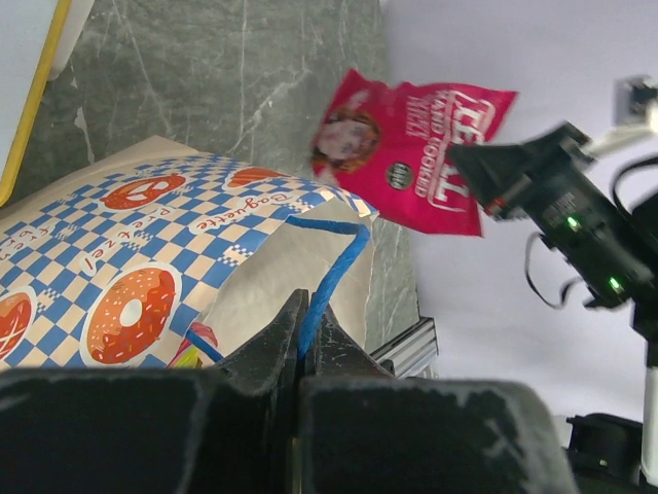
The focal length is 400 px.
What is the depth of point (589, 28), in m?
0.636
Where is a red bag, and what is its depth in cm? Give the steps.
Location: (382, 139)
Edges: (389, 219), (422, 86)
Apparent size = √((422 - 389)² + (219 - 86)²) = 137 px
Actual size ≈ 15.5 cm
Distance from the camera = focal length × actual size / apparent size = 400 × 15.5 / 137 = 45.3 cm
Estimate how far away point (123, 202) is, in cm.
25.8
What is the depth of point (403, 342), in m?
0.845
